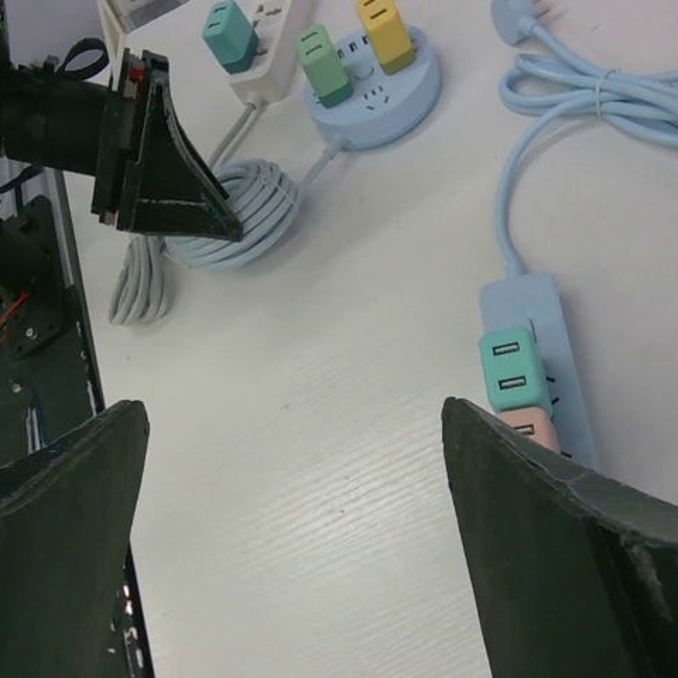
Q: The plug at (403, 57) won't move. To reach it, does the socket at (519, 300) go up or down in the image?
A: up
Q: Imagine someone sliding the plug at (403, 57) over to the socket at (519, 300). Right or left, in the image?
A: right
